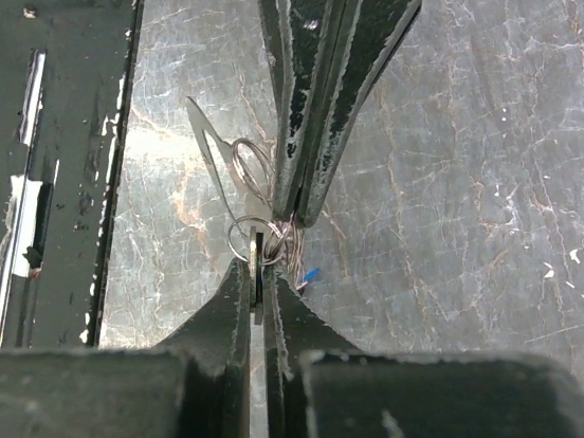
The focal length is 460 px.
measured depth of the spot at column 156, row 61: 34.3 cm.
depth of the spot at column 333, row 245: 34.3 cm.
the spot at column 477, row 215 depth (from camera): 35.8 cm.
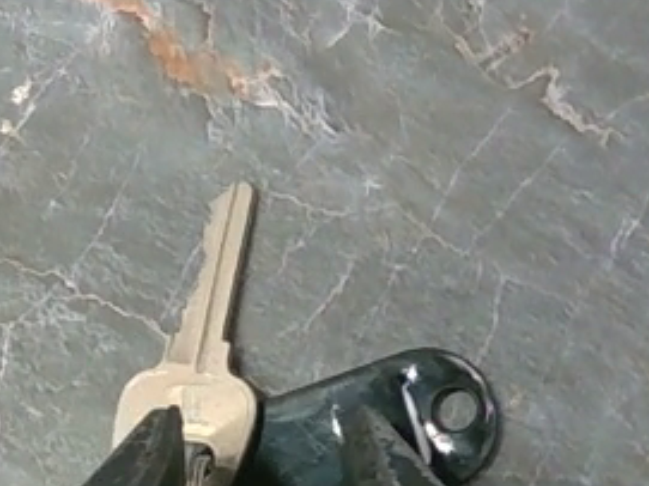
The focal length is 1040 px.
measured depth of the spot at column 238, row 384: 16.0 cm.
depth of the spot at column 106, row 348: 17.1 cm.
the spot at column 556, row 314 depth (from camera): 15.6 cm.
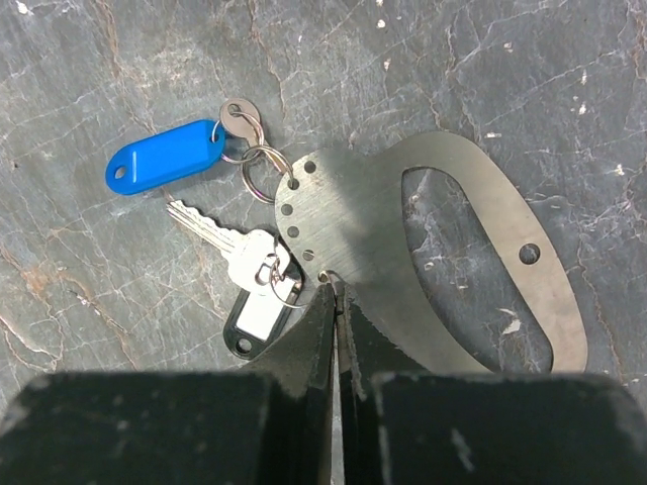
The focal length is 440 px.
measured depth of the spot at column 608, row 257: 16.1 cm.
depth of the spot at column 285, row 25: 15.6 cm.
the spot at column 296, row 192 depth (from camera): 16.8 cm.
